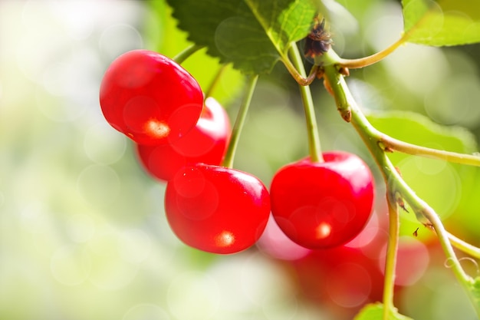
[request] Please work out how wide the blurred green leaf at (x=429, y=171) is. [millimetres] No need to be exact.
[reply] 31 millimeters
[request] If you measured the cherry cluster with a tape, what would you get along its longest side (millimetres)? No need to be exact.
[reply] 56 millimeters
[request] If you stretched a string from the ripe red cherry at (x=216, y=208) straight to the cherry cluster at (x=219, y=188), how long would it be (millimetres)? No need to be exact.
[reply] 4 millimeters
